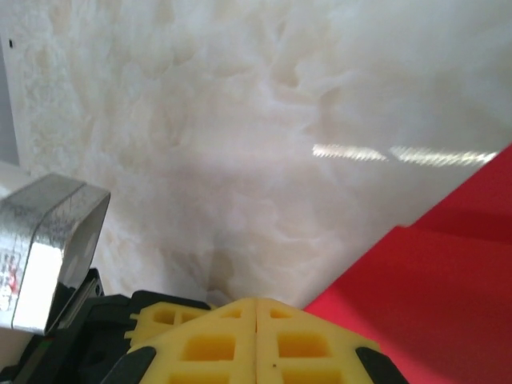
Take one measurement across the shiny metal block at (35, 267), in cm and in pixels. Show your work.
Real size ≈ 5.0 cm
Opposite edges: (18, 330), (62, 176)
Apparent size = √((62 - 18)² + (330 - 176)²) = 160 px
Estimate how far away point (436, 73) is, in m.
0.087
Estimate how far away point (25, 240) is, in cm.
8.3
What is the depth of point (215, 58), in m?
0.147
